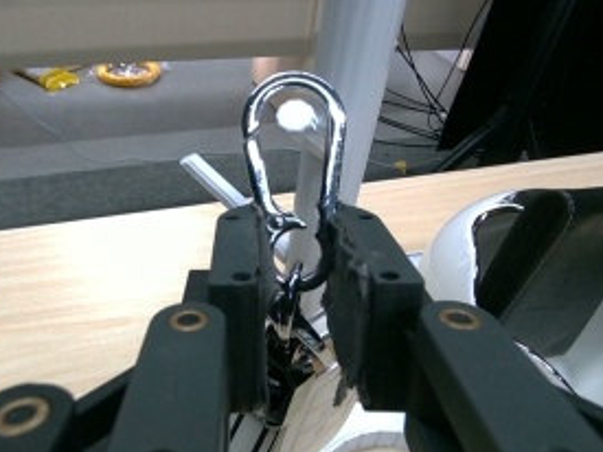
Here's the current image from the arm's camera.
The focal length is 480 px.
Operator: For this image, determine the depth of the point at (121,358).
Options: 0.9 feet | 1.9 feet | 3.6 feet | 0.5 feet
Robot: 0.9 feet
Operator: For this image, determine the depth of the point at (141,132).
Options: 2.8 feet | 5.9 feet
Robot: 5.9 feet
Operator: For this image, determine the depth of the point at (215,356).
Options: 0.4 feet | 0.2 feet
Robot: 0.2 feet
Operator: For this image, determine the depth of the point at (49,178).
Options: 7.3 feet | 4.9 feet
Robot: 4.9 feet
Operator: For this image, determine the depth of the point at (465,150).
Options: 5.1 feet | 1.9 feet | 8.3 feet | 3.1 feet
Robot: 5.1 feet
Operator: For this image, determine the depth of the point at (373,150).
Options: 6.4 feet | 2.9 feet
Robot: 6.4 feet
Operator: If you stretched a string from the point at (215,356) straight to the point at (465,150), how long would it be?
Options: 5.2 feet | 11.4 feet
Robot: 5.2 feet
